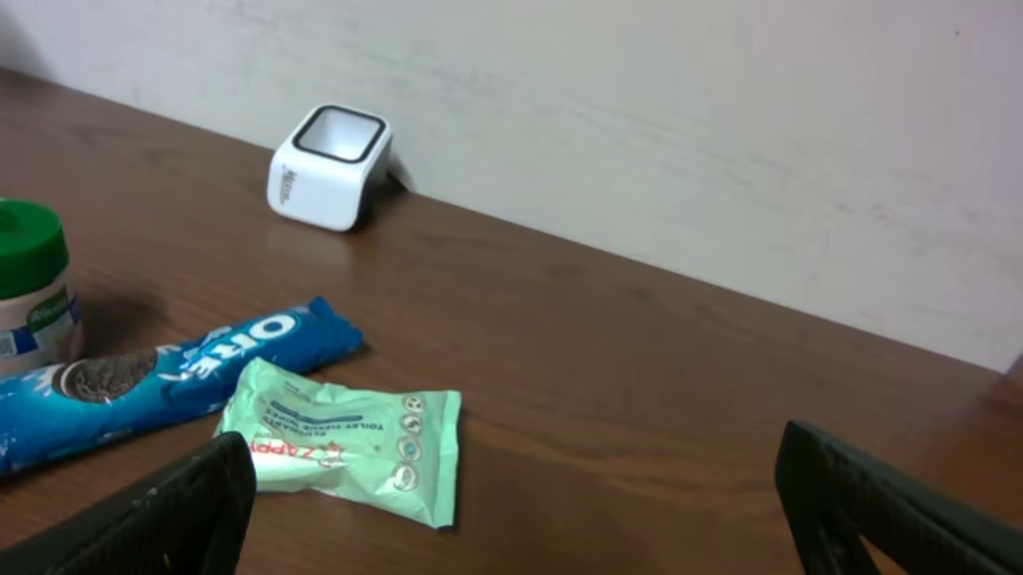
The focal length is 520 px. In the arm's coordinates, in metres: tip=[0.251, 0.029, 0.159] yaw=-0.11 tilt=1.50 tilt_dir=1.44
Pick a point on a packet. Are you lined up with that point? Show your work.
Packet: at (354, 444)
Where the gripper would land if lowered vertically: below the picture
Error right in the picture ≈ -0.048 m
Error up in the picture ≈ 0.122 m
Picture right, in the arm's axes = (cos(yaw), sin(yaw)) = (cos(-0.11), sin(-0.11)) = (0.994, -0.110)
Picture up, in the arm's axes = (-sin(yaw), cos(yaw)) = (0.110, 0.994)
Move = error right * picture right + error up * picture up = -0.048 * (0.994, -0.110) + 0.122 * (0.110, 0.994) = (-0.034, 0.127) m
Goal = tip + move = (0.251, 0.029) + (-0.034, 0.127) = (0.217, 0.156) m
Distance to move = sqrt((-0.034)^2 + 0.127^2) = 0.131 m
Lined up (within 0.02 m)? 0.131 >= 0.02, so no
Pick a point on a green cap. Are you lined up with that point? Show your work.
Green cap: at (34, 248)
Where the gripper would land if lowered vertically: below the picture
Error right in the picture ≈ -0.213 m
Error up in the picture ≈ 0.156 m
Picture right, in the arm's axes = (cos(yaw), sin(yaw)) = (cos(-0.11), sin(-0.11)) = (0.994, -0.110)
Picture up, in the arm's axes = (-sin(yaw), cos(yaw)) = (0.110, 0.994)
Move = error right * picture right + error up * picture up = -0.213 * (0.994, -0.110) + 0.156 * (0.110, 0.994) = (-0.195, 0.178) m
Goal = tip + move = (0.251, 0.029) + (-0.195, 0.178) = (0.056, 0.207) m
Distance to move = sqrt((-0.195)^2 + 0.178^2) = 0.264 m
Lined up (within 0.02 m)? 0.264 >= 0.02, so no
